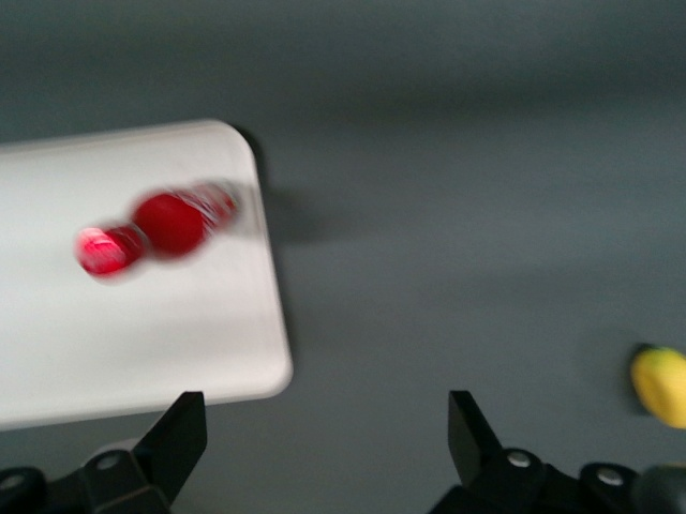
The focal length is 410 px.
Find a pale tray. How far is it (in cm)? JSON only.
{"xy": [162, 343], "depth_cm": 40.5}
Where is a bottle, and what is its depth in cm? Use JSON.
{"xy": [162, 227], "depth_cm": 24.7}
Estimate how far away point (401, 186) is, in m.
0.38
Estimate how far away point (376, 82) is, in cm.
35.8
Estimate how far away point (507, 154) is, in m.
0.38
